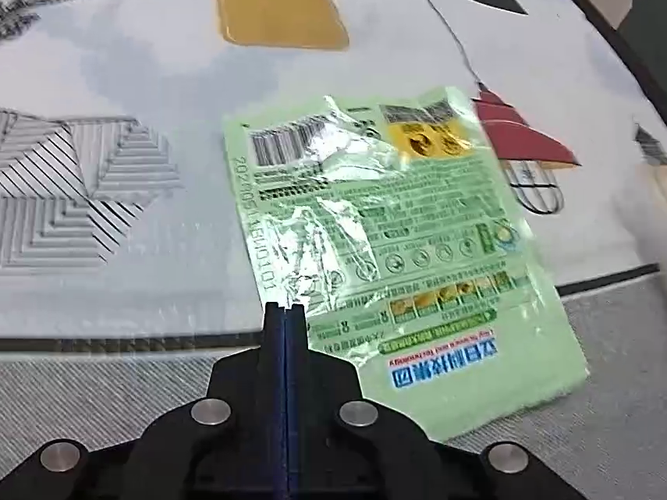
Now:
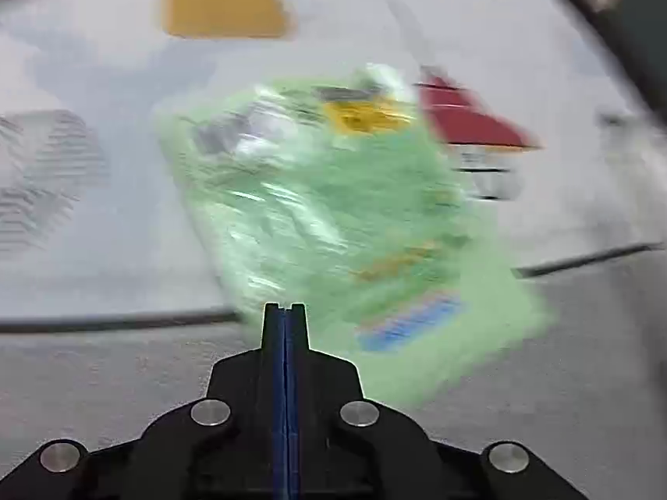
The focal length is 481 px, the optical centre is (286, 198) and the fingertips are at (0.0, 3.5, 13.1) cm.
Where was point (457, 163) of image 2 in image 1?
[508, 181]
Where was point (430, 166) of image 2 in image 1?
[484, 186]
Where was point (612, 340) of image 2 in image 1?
[652, 358]
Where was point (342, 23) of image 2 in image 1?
[395, 36]
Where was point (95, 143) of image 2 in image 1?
[160, 151]
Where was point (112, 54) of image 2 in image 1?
[171, 60]
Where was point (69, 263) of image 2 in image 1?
[138, 276]
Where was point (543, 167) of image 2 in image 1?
[580, 183]
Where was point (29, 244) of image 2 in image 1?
[88, 256]
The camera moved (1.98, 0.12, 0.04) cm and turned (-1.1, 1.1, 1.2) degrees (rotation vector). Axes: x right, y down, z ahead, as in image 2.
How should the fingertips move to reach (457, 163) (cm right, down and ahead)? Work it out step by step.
In image 1: (508, 181)
Lens distortion: too large to triangulate
Depth by eye ≈ 19.0 cm
Right of the camera ≈ 7.1 cm
Down from the camera ≈ -1.5 cm
Offset = (right, down, depth) - fingertips = (7.1, -1.5, 19.0) - (0.0, 3.5, 13.1) = (7.1, -5.0, 5.9) cm
Between the fingers? no
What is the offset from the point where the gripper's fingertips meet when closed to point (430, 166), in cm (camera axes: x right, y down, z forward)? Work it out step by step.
In image 1: (484, 186)
Lens distortion: too large to triangulate
Depth by eye ≈ 18.4 cm
Right of the camera ≈ 5.7 cm
Down from the camera ≈ -1.3 cm
Offset = (right, down, depth) - fingertips = (5.7, -1.3, 18.4) - (0.0, 3.5, 13.1) = (5.7, -4.8, 5.3) cm
Between the fingers? no
